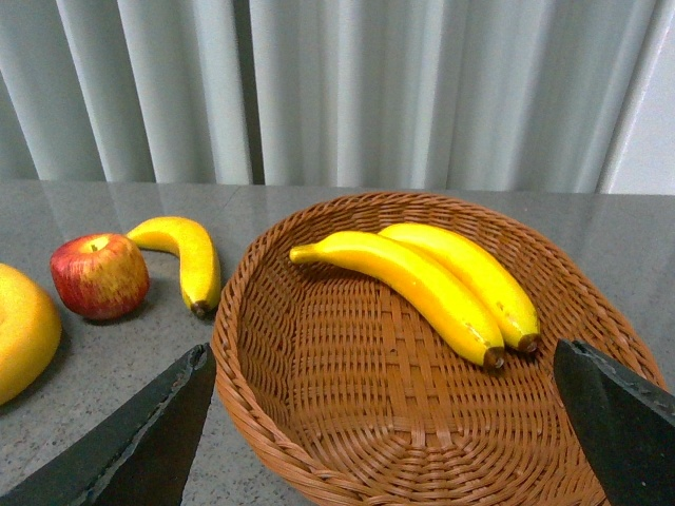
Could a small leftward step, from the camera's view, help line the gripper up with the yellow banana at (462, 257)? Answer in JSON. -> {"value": "no"}
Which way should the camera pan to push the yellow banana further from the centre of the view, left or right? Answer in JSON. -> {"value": "left"}
